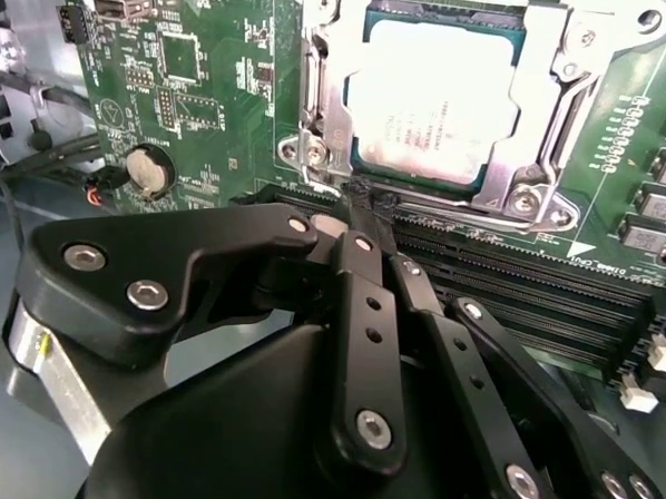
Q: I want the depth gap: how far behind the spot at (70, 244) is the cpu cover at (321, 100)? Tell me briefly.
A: Looks like 2.7 inches.
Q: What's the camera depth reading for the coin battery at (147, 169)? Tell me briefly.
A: Around 7.3 inches.
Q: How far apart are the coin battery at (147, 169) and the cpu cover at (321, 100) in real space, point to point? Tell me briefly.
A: Close to 3.5 inches.
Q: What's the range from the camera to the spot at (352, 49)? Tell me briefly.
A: Somewhere near 5.0 inches.
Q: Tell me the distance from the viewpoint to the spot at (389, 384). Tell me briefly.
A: About 2.8 inches.
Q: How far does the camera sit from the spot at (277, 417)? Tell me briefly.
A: Depth: 2.6 inches.
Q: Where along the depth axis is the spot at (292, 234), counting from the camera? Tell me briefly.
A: 4.2 inches or so.
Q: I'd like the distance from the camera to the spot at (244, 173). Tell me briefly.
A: Close to 6.9 inches.
